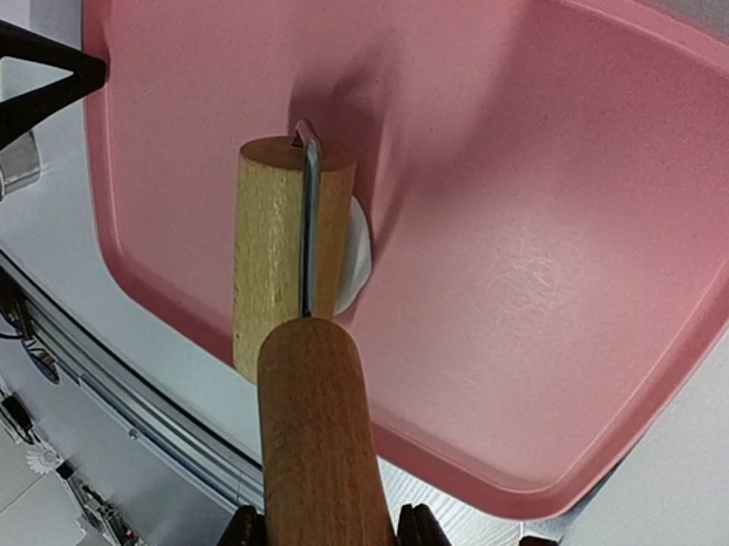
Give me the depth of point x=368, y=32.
0.148 meters
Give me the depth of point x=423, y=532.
0.078 meters
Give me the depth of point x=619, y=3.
0.108 meters
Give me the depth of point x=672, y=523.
0.184 meters
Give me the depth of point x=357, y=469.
0.091 meters
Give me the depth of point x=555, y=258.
0.156 meters
